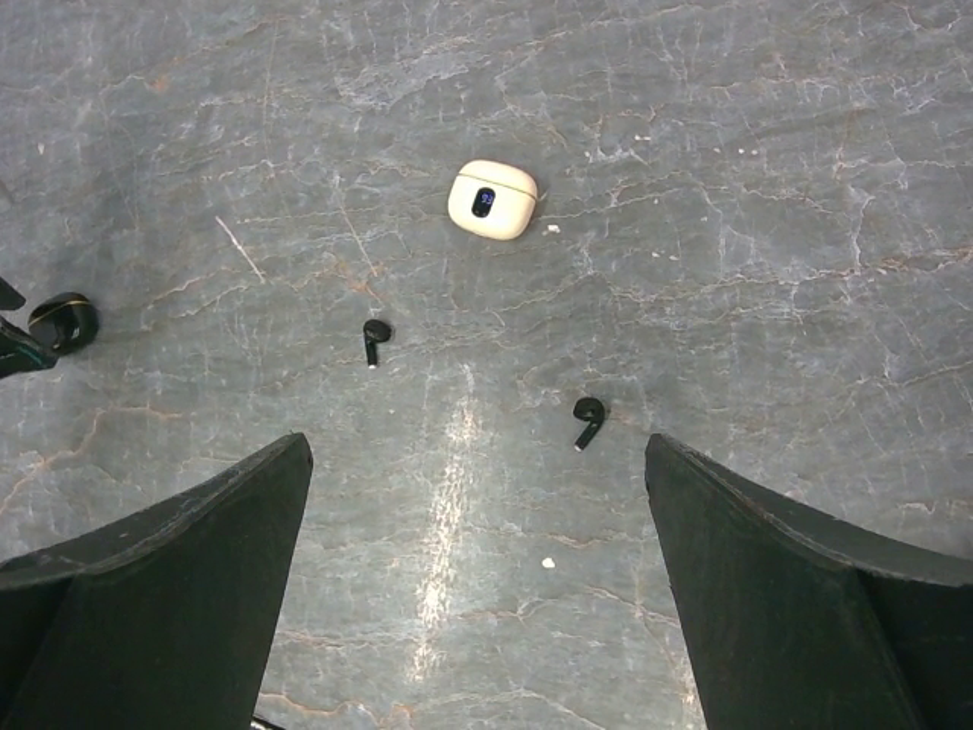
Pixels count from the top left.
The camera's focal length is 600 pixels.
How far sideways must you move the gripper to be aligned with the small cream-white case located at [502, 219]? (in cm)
Maybe 1.5 centimeters right.
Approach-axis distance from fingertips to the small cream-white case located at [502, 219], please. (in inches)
The small cream-white case located at [502, 219]: 8.6 inches.
